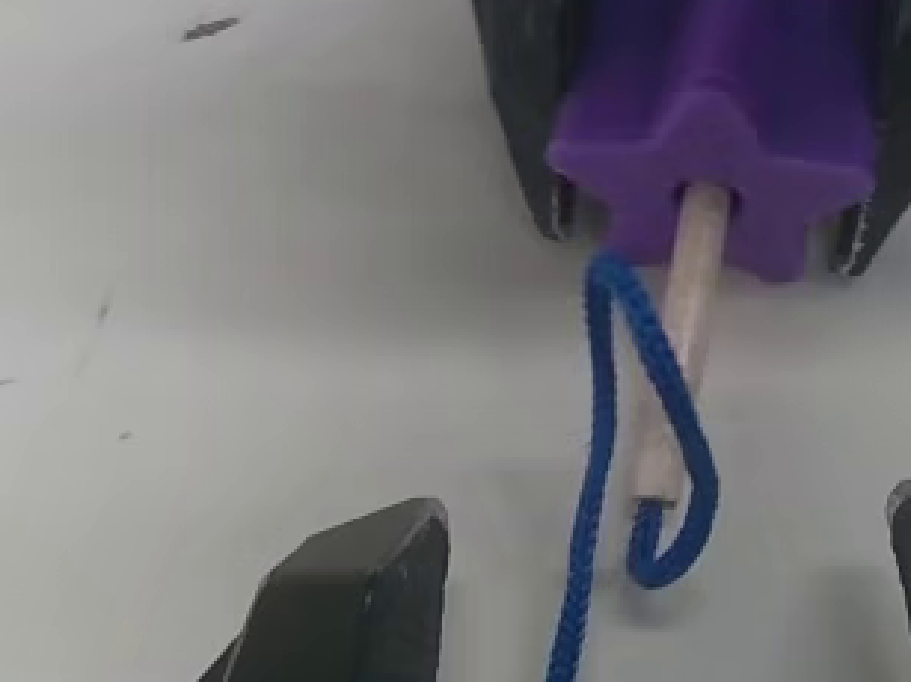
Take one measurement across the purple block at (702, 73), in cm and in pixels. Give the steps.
True span: about 3.0 cm
Opposite edges: (583, 57), (874, 96)
Span in pixels = sqrt((874 - 583)^2 + (96 - 57)^2) = 294 px
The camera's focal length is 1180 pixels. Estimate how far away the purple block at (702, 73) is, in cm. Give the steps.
Depth = focal length * true span / span in pixels = 1180 * 3.0 / 294 = 12.0 cm
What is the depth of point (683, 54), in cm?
11.6
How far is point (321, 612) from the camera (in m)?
0.073
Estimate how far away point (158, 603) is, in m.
0.115
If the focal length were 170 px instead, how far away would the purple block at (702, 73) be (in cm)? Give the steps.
Depth = focal length * true span / span in pixels = 170 * 3.0 / 294 = 1.7 cm
